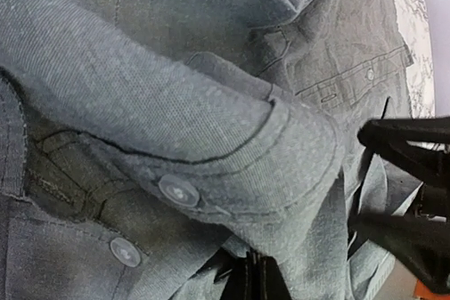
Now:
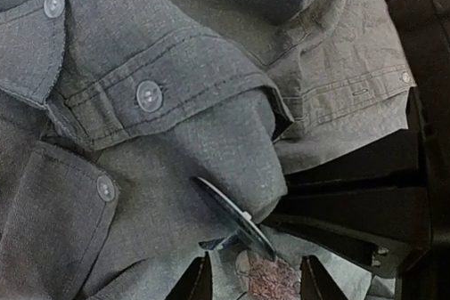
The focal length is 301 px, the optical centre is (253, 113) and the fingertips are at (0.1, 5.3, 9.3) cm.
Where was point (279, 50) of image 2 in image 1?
[257, 63]
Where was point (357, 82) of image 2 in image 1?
[327, 86]
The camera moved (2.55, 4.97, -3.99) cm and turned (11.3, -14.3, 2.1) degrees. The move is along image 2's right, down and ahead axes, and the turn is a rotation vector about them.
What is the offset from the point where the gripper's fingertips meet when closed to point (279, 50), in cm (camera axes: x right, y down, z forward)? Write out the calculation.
In image 1: (257, 63)
Lens distortion: small
With the camera's turn undone = (257, 63) rotated by (-11.3, 14.3, -2.1) degrees = (333, 121)
Disparity in y = 121 - 50 = 71 px
Pixels from centre = 121 - 113 = 8 px
Depth = (focal length * move down - pixels from centre * move ahead) / disparity = (301 * 4.97 - 8 * (-3.99)) / 71 = (1495.97 - (-31.92)) / 71 = 1527.89 / 71 = 21.5 cm
Right of the camera = (x - centre x) * depth / focal length = (279 - 253) * 21.5 / 301 = 1.9 cm
Down from the camera = (y - centre y) * depth / focal length = (50 - 113) * 21.5 / 301 = -4.5 cm
From the fingertips = (right, down, depth) - fingertips = (1.9, -4.5, 21.5) - (0.1, 5.3, 9.3) = (1.8, -9.8, 12.2) cm
If I closed now, would that point be between the fingertips? no
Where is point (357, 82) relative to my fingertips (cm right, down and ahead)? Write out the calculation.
In image 1: (327, 86)
Lens distortion: small
With the camera's turn undone = (327, 86) rotated by (-11.3, 14.3, -2.1) degrees = (414, 142)
Disparity in y = 142 - 82 = 60 px
Pixels from centre = 142 - 113 = 29 px
Depth = (focal length * move down - pixels from centre * move ahead) / disparity = (301 * 4.97 - 29 * (-3.99)) / 60 = (1495.97 - (-115.71)) / 60 = 1611.68 / 60 = 26.9 cm
Right of the camera ≈ 9.8 cm
Down from the camera ≈ -2.9 cm
From the fingertips = (right, down, depth) - fingertips = (9.8, -2.9, 26.9) - (0.1, 5.3, 9.3) = (9.7, -8.2, 17.6) cm
If I closed now, would that point be between the fingertips? no
